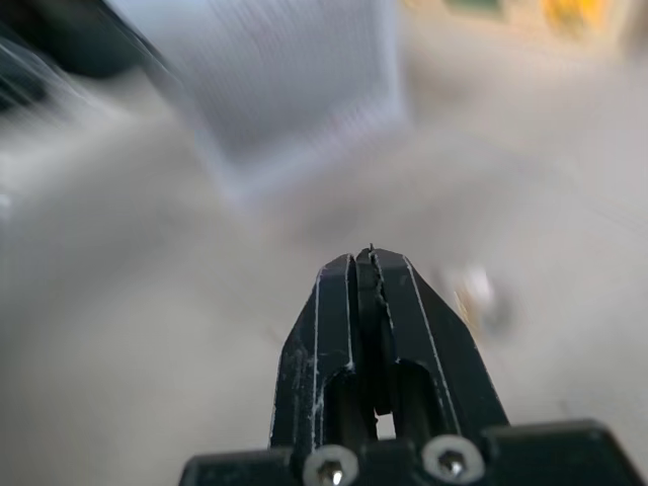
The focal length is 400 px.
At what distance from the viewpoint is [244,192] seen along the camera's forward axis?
0.976 feet

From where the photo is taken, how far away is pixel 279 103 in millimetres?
265

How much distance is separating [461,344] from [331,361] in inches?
0.83

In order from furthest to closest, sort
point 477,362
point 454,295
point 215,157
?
point 215,157
point 454,295
point 477,362

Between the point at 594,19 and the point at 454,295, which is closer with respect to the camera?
the point at 454,295

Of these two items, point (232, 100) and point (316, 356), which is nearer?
point (316, 356)

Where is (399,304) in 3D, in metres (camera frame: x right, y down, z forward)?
(0.014, 0.011, 0.071)

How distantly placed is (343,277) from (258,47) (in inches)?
8.07

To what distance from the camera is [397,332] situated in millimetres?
66

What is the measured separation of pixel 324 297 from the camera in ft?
0.244

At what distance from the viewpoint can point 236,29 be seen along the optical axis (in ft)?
0.744

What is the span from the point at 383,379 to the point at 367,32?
24.5 cm

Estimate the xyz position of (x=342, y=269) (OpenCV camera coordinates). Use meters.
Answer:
(0.005, 0.005, 0.081)

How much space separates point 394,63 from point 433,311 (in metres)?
0.249

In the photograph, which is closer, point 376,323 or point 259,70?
point 376,323

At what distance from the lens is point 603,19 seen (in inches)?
12.24

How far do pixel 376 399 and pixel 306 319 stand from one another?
0.018m

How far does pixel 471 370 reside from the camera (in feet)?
0.200

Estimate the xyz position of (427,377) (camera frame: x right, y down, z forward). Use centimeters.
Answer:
(1.6, 2.0, 6.0)

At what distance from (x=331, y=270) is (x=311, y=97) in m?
0.216

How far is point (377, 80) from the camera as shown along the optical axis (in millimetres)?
279

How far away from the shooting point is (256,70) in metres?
0.246

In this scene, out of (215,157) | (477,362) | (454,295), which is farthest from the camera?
(215,157)
